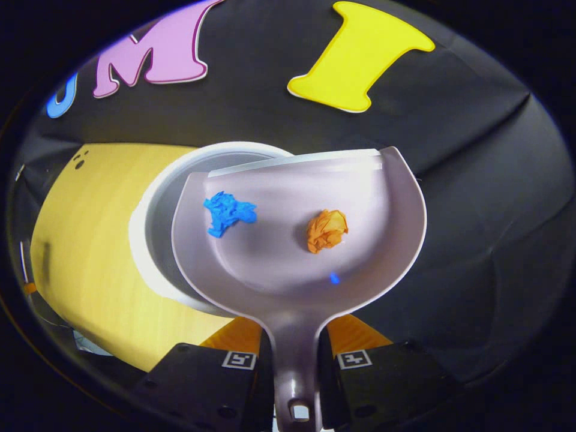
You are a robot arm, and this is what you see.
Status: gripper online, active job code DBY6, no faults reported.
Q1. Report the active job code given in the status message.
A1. The active job code is DBY6.

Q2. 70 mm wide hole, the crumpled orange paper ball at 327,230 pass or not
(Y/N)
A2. Y.

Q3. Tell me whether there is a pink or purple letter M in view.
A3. Yes, a pinkish-purple letter M is near the top left.

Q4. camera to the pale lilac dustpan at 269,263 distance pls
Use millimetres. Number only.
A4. 158

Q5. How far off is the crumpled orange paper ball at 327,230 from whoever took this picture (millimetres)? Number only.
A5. 152

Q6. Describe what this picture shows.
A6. A gripper holds a pale dustpan carrying crumpled blue and orange scraps over a round white-rimmed container, with a wooden surface and colourful letters on a dark background.

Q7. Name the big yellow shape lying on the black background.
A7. A letter I

